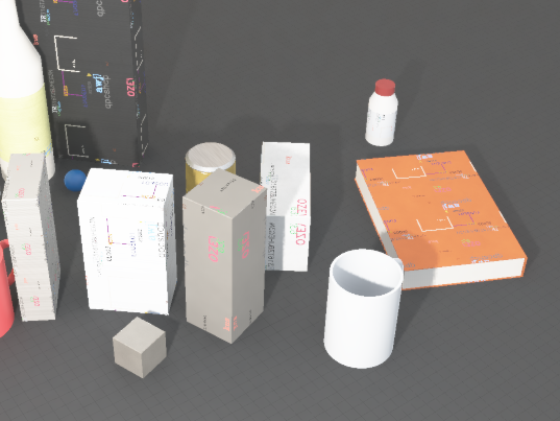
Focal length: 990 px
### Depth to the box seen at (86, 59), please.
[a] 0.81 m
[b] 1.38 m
b

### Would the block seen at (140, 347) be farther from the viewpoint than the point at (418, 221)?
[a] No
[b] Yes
a

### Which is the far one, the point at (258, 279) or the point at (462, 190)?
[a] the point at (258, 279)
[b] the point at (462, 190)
b

